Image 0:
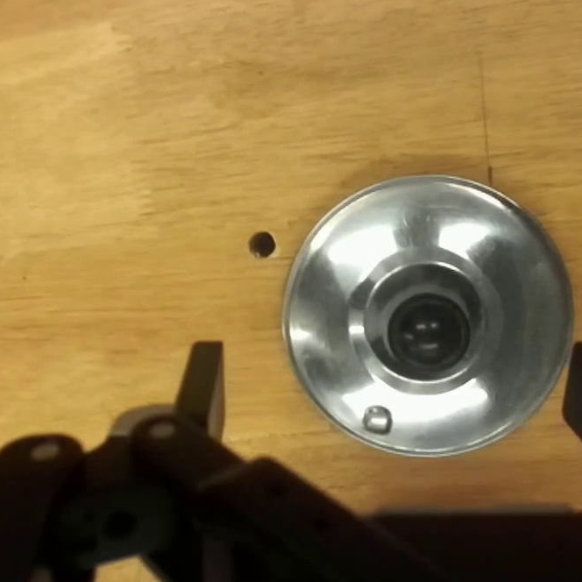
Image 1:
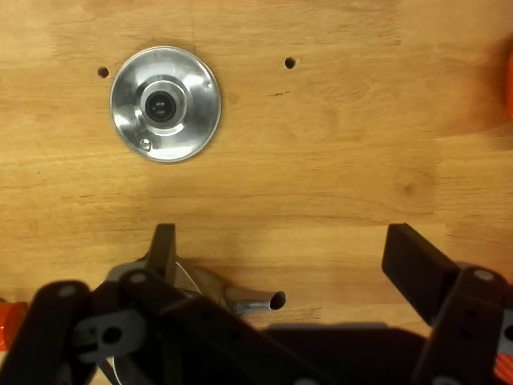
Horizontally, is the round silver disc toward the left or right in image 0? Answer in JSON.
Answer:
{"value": "right"}
